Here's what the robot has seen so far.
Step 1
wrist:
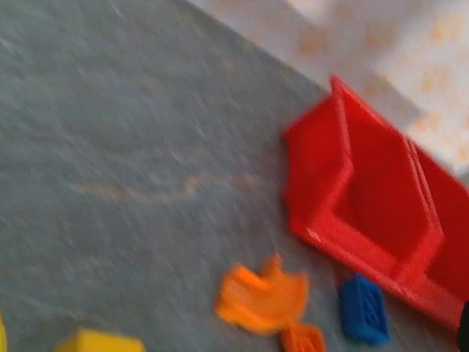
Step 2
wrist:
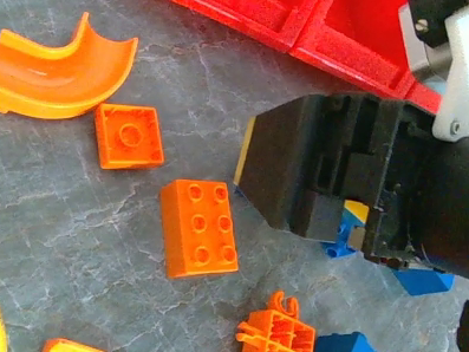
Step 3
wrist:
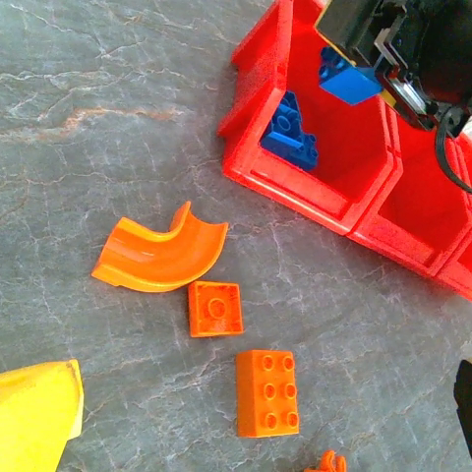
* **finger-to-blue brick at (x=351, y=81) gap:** 235 mm
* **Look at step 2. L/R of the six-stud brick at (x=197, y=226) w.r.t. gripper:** left
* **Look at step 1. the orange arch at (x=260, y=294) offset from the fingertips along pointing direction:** 179 mm
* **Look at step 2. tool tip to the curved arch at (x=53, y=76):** 171 mm
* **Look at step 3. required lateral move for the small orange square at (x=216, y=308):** left
